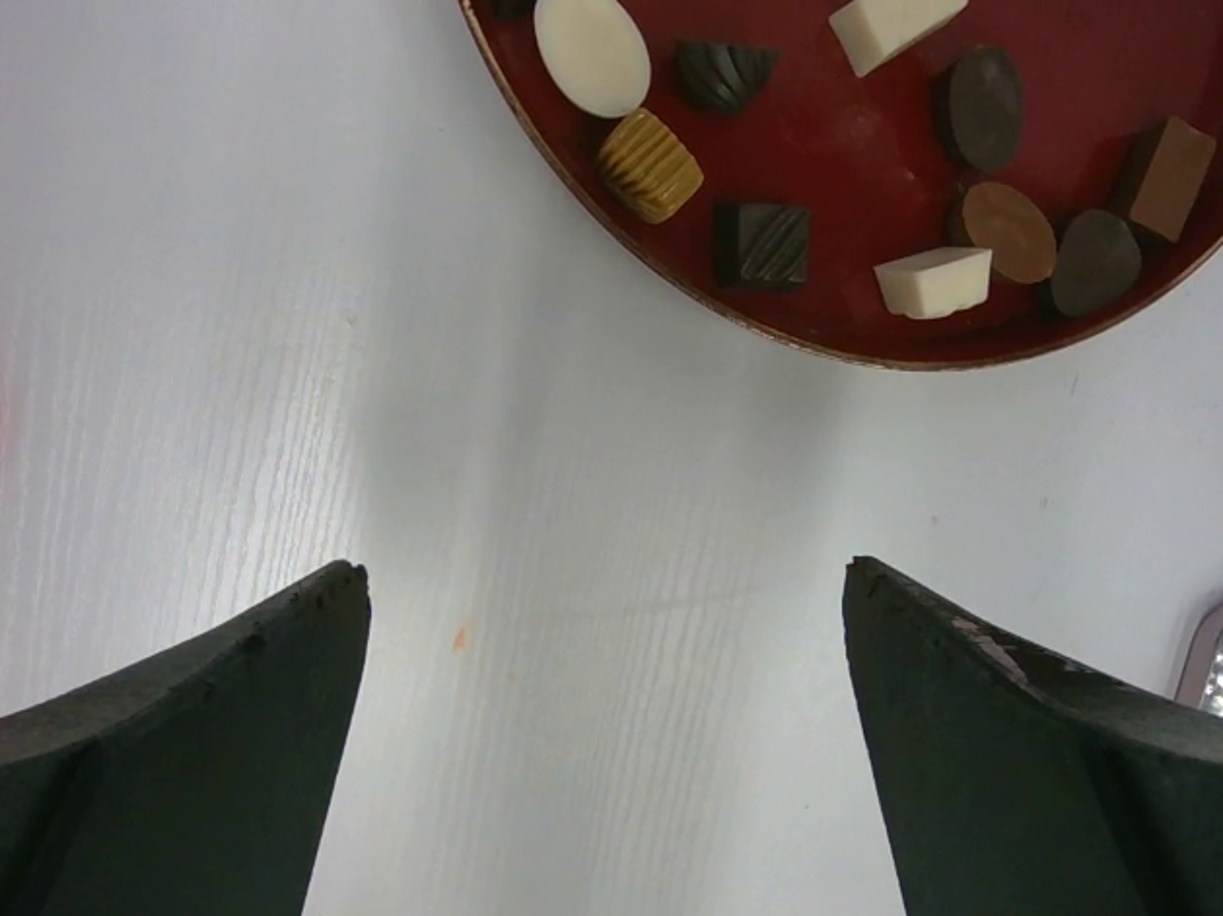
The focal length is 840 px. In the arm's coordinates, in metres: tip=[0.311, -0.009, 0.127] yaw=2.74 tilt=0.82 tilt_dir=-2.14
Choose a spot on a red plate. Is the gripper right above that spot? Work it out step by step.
Red plate: at (1222, 63)
Spot straight below the gripper: (540, 498)
Offset right in the image: about 0.239 m
Offset up in the image: about 0.147 m
Image right, in the arm's axes = (cos(yaw), sin(yaw)) = (cos(2.74), sin(2.74)) = (-0.920, 0.391)
Image up, in the arm's axes = (-sin(yaw), cos(yaw)) = (-0.391, -0.920)
Move = offset right * image right + offset up * image up = 0.239 * (-0.920, 0.391) + 0.147 * (-0.391, -0.920) = (-0.277, -0.042) m
Target = tip + move = (0.311, -0.009) + (-0.277, -0.042) = (0.034, -0.051) m
Distance to move = sqrt((-0.277)^2 + (-0.042)^2) = 0.280 m
Lined up (within 0.02 m)? 0.280 >= 0.02, so no
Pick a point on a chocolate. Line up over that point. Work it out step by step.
Chocolate: at (763, 232)
Spot straight below the gripper: (540, 498)
Offset right in the image: about 0.066 m
Offset up in the image: about 0.080 m
Image right, in the arm's axes = (cos(yaw), sin(yaw)) = (cos(2.74), sin(2.74)) = (-0.920, 0.391)
Image up, in the arm's axes = (-sin(yaw), cos(yaw)) = (-0.391, -0.920)
Move = offset right * image right + offset up * image up = 0.066 * (-0.920, 0.391) + 0.080 * (-0.391, -0.920) = (-0.092, -0.048) m
Target = tip + move = (0.311, -0.009) + (-0.092, -0.048) = (0.219, -0.057) m
Distance to move = sqrt((-0.092)^2 + (-0.048)^2) = 0.104 m
Lined up before the move (within 0.02 m)? 0.104 >= 0.02, so no
